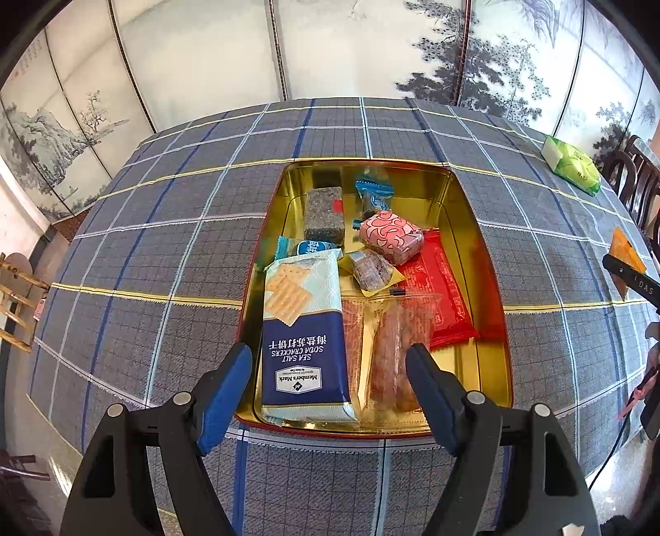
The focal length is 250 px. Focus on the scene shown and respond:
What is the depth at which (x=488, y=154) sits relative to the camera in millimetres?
329

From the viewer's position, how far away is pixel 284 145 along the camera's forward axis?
0.35 metres

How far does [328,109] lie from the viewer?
42.3cm

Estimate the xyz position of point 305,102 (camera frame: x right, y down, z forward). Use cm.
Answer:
(-5.1, -38.8, 45.5)

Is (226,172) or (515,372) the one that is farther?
(226,172)

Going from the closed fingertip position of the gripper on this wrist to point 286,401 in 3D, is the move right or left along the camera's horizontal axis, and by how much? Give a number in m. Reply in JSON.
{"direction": "left", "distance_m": 0.026}

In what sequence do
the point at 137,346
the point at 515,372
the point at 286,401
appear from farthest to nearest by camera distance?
the point at 137,346 > the point at 515,372 > the point at 286,401

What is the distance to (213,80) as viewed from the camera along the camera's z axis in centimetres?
51.8

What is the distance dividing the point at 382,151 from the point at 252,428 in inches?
14.40

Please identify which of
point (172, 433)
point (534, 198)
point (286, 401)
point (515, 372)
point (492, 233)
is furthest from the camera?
point (534, 198)

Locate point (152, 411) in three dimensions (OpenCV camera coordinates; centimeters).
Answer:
(-6.1, 4.5, 6.3)

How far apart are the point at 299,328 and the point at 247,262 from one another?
0.352 ft

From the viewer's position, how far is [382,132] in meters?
0.36

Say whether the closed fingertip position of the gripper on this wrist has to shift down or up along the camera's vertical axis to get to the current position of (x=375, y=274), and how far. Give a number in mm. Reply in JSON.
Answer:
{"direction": "up", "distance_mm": 39}

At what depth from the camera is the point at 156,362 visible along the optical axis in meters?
0.19

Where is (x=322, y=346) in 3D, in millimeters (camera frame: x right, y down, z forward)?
(-4, 40, 153)

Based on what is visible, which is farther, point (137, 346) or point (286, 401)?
point (137, 346)

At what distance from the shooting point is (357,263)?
199mm

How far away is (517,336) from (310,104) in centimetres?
54.4

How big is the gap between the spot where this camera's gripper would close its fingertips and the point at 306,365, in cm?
2.9

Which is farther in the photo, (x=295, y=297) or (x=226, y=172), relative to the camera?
(x=226, y=172)

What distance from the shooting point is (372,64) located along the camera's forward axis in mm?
486

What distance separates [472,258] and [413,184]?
0.11m

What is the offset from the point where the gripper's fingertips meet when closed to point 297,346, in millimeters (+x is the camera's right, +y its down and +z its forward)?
(-20, 7, 26)

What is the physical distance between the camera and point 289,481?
14.0cm

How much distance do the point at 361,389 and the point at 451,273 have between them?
0.12 metres

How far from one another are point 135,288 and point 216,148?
282mm
